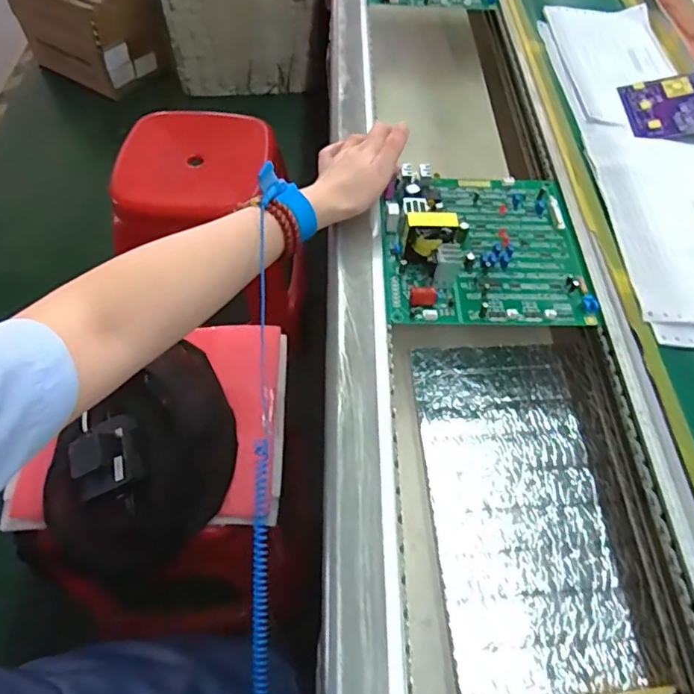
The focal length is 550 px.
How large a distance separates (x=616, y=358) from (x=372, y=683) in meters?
0.302

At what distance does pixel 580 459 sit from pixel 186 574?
1.511 ft

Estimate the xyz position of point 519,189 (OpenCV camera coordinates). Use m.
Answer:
(0.175, -0.160, 0.548)

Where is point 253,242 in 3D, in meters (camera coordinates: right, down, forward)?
(-0.071, -0.080, 0.414)

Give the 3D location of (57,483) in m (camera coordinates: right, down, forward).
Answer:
(-0.322, 0.150, 0.634)

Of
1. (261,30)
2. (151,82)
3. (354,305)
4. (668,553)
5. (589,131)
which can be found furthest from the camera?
(151,82)

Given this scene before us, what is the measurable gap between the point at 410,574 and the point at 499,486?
0.352 ft

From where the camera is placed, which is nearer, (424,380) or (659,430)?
(659,430)

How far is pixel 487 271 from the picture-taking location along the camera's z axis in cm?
49.5

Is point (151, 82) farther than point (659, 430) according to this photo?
Yes

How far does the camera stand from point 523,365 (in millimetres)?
559

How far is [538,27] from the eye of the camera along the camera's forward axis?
677 millimetres

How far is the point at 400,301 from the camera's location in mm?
479

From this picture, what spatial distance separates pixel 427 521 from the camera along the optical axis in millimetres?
481

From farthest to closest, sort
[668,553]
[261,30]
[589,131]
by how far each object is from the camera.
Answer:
1. [261,30]
2. [589,131]
3. [668,553]

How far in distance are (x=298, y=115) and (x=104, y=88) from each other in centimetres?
65.1

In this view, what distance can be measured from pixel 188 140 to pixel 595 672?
96.3cm

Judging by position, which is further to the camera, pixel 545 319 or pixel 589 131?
pixel 589 131

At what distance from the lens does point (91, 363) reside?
0.332 m

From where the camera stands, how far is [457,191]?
547mm

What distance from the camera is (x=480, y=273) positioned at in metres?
0.494

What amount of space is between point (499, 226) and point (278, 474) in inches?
15.09

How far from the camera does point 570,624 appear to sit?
0.444 m
